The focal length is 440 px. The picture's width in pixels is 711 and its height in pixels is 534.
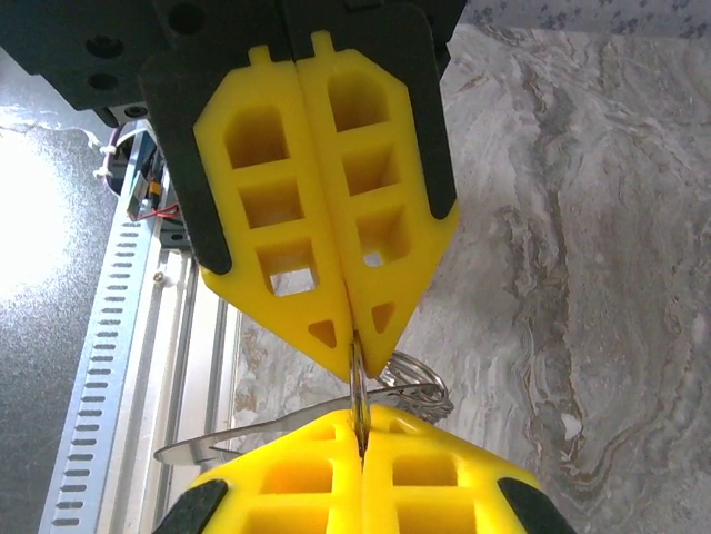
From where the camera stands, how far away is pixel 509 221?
0.46m

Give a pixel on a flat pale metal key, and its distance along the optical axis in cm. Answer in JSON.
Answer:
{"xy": [217, 447], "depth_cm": 34.3}

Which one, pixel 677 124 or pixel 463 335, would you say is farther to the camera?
pixel 677 124

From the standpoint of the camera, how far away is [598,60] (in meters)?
0.59

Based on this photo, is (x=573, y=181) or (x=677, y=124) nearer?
(x=573, y=181)

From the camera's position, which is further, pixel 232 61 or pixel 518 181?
pixel 518 181

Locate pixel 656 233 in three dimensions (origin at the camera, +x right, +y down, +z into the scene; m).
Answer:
(0.329, -0.038, 0.472)

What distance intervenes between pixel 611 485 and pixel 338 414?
0.38 meters

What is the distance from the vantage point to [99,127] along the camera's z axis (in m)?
0.46

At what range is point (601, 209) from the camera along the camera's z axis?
479 millimetres

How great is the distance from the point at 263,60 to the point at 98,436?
14.44 inches

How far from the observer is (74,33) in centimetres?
8.1

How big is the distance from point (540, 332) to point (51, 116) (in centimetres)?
55.2

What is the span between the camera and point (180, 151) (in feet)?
0.24

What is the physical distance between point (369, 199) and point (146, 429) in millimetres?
345

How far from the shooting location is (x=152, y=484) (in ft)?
1.08

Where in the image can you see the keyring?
[356, 386]

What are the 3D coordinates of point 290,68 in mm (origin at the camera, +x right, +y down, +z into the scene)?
(-11, -34, 75)

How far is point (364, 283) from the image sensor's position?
8.3 centimetres
